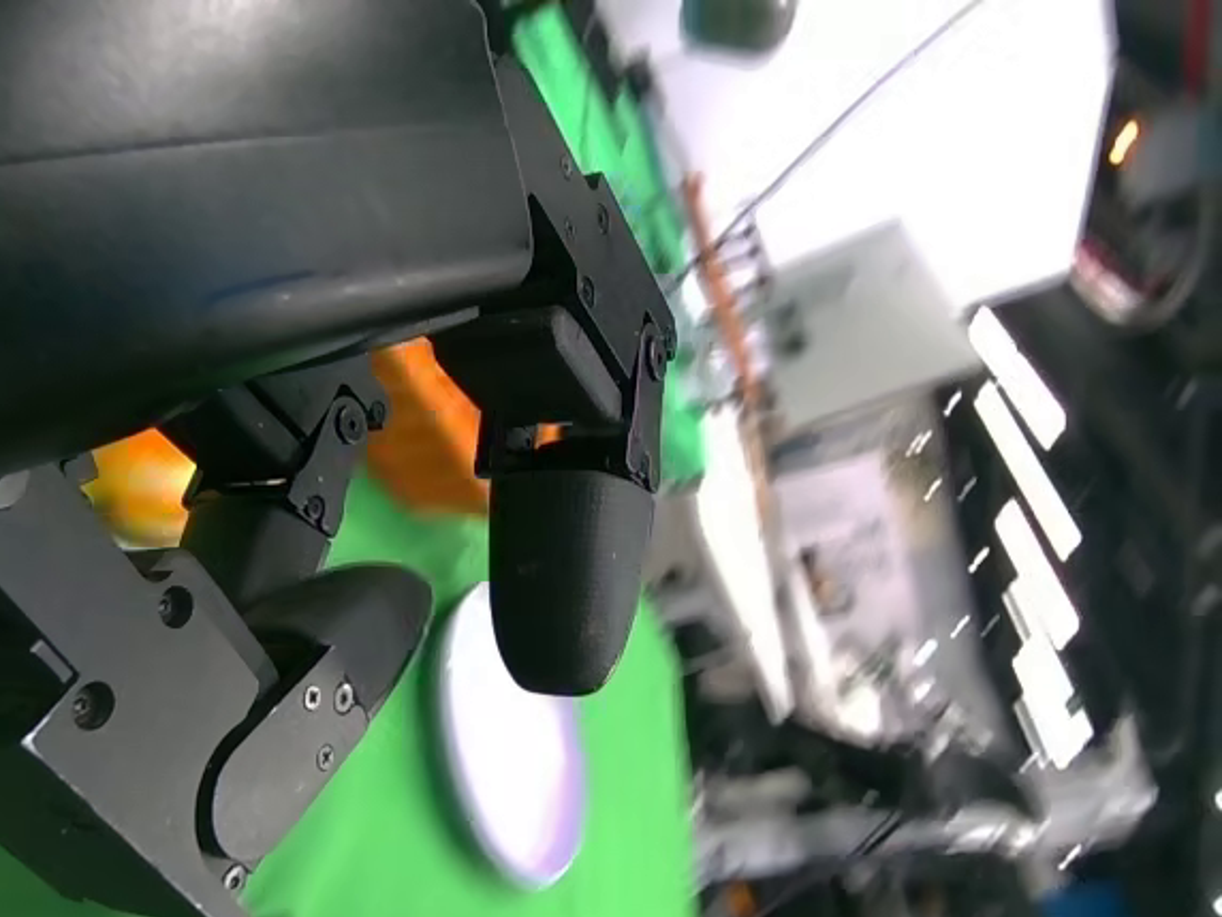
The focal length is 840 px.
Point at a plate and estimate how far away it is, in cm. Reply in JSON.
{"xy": [520, 749], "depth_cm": 57.7}
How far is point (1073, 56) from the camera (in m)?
1.70
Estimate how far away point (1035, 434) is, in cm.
489.9
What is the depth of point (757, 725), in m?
1.98
